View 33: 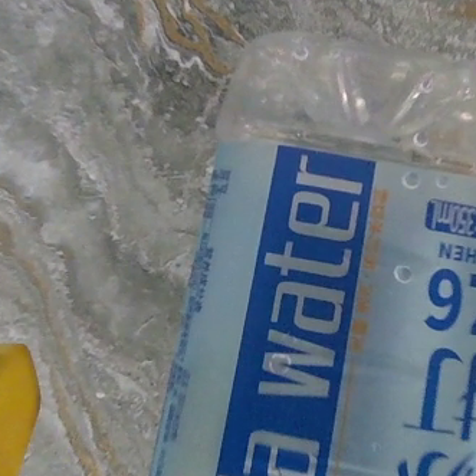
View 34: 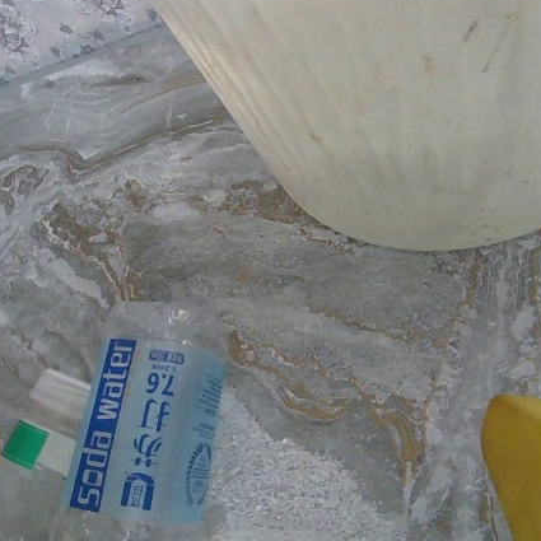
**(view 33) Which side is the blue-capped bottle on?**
right

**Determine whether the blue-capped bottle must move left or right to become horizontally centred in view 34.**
right

